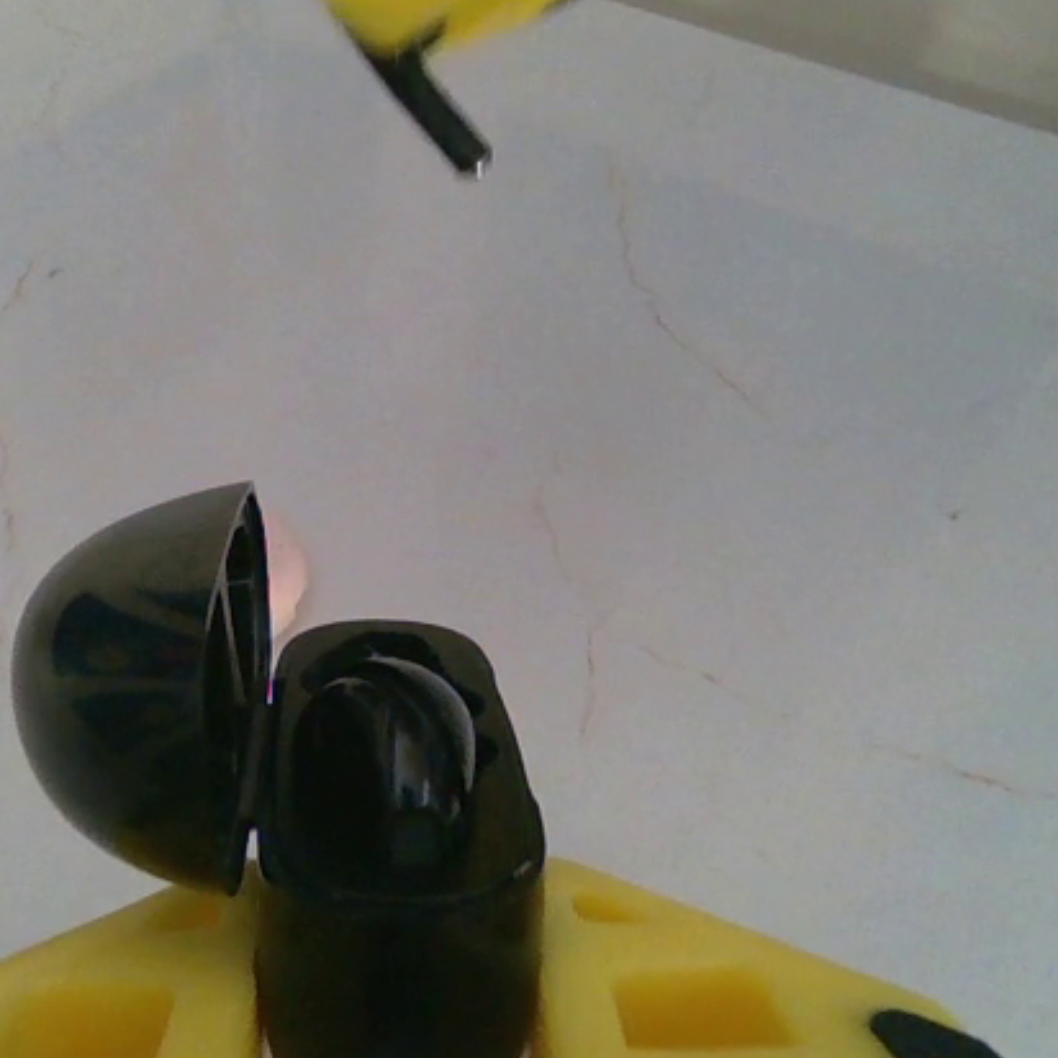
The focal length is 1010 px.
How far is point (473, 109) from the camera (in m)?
0.505
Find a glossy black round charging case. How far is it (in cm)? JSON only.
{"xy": [365, 758], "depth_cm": 6.7}
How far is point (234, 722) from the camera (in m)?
0.070
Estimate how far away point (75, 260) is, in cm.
39.8
